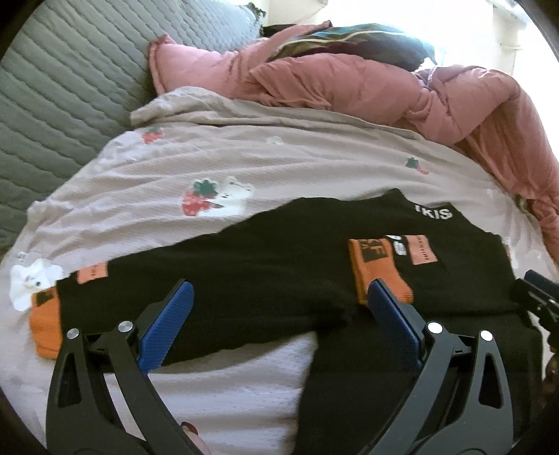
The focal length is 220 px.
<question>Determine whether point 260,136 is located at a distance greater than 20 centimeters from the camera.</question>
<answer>yes</answer>
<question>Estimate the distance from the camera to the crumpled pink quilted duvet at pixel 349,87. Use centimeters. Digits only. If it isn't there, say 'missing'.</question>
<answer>41.6</answer>
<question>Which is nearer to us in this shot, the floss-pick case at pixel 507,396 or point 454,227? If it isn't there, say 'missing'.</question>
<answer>missing</answer>
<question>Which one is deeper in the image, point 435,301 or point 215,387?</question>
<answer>point 435,301</answer>
